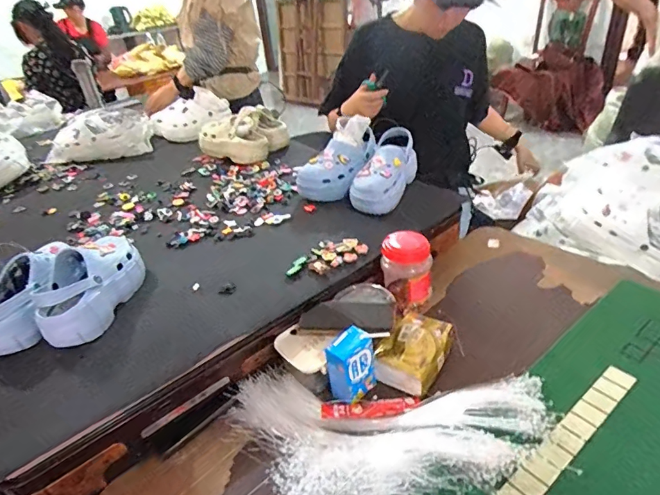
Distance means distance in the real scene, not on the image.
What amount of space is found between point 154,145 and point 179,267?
85.6 centimetres

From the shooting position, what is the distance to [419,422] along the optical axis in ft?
2.098

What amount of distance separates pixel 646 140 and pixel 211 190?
1.135 meters

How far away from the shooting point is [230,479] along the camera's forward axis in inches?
24.50

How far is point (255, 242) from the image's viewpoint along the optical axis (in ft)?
3.124

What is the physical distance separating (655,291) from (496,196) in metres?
0.982

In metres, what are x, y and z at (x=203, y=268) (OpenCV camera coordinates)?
(-0.248, 0.042, 0.866)

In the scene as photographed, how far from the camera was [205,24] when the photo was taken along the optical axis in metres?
1.561

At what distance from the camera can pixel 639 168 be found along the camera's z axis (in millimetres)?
1106

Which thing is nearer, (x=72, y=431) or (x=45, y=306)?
(x=72, y=431)

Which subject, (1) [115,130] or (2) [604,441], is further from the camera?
(1) [115,130]

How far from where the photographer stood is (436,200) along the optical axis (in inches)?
42.04

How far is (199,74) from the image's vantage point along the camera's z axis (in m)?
1.715

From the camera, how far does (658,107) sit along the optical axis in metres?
1.267

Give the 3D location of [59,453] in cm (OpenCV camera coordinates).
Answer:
(-35.4, 27.0, 58.2)

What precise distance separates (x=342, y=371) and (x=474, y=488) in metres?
0.227

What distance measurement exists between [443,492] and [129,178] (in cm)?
116.0

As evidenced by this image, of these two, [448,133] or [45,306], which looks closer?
[45,306]

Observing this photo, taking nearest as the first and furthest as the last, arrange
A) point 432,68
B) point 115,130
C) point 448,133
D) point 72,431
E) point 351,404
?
point 72,431 < point 351,404 < point 432,68 < point 448,133 < point 115,130

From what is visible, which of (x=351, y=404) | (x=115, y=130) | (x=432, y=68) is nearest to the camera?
(x=351, y=404)

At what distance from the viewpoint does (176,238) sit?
3.248 feet

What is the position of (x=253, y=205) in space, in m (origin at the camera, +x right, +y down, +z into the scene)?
(-0.191, -0.104, 1.099)

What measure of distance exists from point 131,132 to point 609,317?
1502 millimetres
